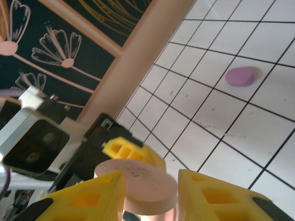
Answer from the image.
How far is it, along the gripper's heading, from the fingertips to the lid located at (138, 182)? 0.007 metres.
